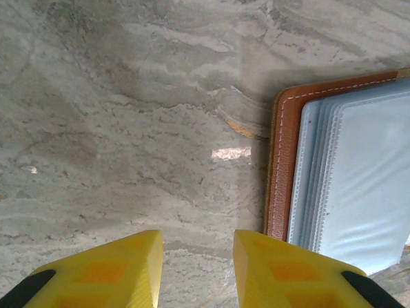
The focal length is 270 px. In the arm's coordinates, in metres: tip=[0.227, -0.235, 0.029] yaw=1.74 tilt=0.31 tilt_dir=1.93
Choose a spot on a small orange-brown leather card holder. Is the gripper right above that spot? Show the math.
Small orange-brown leather card holder: pixel (279, 183)
Where the gripper would land: (184, 214)
Gap right in the picture ≈ 0.037 m
Gap up in the picture ≈ 0.012 m
Picture right, in the arm's axes = (cos(yaw), sin(yaw)) = (cos(1.74), sin(1.74)) = (-0.168, 0.986)
Picture up, in the arm's axes = (-sin(yaw), cos(yaw)) = (-0.986, -0.168)
Move = gap right × picture right + gap up × picture up = 0.037 × (-0.168, 0.986) + 0.012 × (-0.986, -0.168) = (-0.018, 0.034) m
New position = tip + move = (0.227, -0.235) + (-0.018, 0.034) = (0.209, -0.201) m
Length of the move = √((-0.018)² + 0.034²) = 0.038 m
Lined up (within 0.02 m)? 0.038 ≥ 0.02, so no
